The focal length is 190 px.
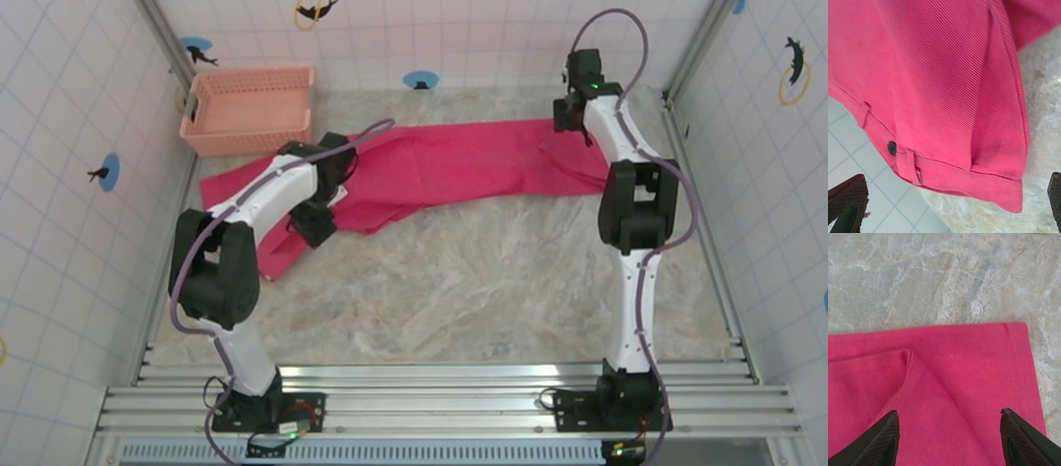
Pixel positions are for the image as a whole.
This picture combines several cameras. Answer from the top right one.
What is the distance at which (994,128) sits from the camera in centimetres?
15.2

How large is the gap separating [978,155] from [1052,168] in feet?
0.228

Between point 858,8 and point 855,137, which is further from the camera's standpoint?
point 855,137

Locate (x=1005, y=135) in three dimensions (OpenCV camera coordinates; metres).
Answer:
(0.048, 0.015, 0.149)

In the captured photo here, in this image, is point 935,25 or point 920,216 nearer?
point 935,25

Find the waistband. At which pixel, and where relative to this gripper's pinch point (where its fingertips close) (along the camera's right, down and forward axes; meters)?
(946,170), offset (-0.005, 0.023, 0.105)

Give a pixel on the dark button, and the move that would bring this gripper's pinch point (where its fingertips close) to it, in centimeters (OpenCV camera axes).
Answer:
(891, 148), offset (-7.9, 1.0, 16.8)

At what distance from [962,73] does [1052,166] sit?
12.2 cm

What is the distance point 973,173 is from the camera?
0.180 m

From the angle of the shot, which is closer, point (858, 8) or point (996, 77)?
point (996, 77)

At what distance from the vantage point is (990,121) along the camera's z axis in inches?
5.87

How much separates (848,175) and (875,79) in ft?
0.767

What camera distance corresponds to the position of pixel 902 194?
413mm

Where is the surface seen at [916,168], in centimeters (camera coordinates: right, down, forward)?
(-3.3, 6.1, 22.6)

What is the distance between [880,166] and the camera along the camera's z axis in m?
0.406

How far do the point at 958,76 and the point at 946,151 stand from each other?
0.077 metres

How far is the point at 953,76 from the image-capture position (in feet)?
0.412

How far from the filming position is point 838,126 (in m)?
0.383

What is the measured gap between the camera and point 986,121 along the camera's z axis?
0.149 m
